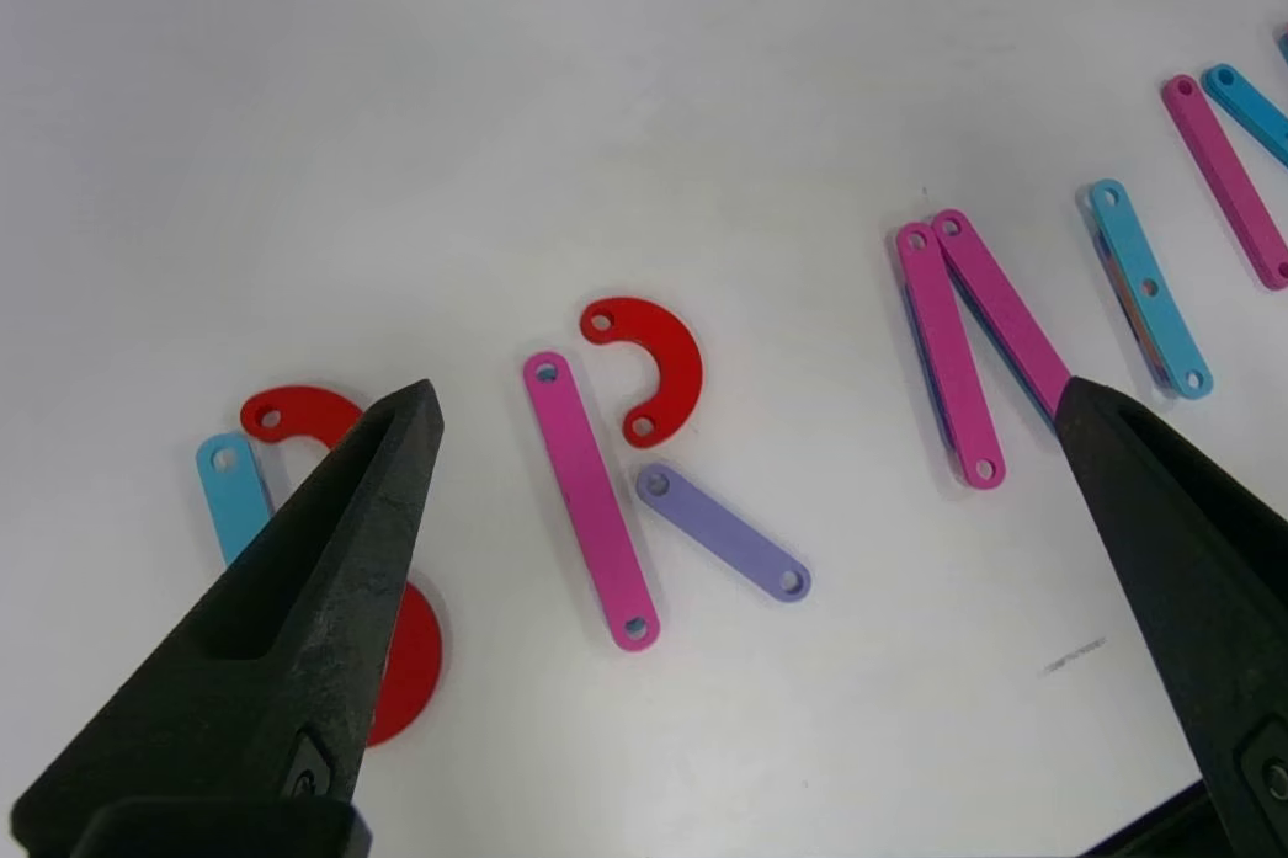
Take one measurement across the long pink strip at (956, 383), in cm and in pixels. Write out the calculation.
Physical span ≈ 12.9 cm
Endpoints: (911, 225), (986, 487)
Span in the image = sqrt((986 - 911)^2 + (487 - 225)^2) = 273 px
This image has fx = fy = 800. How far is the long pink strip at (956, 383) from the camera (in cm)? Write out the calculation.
Distance = focal length * physical span / span in the image = 800 * 12.9 / 273 = 37.8 cm
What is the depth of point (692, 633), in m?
0.335
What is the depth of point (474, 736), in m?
0.314
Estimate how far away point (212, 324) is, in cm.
33.3
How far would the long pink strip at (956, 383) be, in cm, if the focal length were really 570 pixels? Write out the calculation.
Distance = focal length * physical span / span in the image = 570 * 12.9 / 273 = 26.9 cm
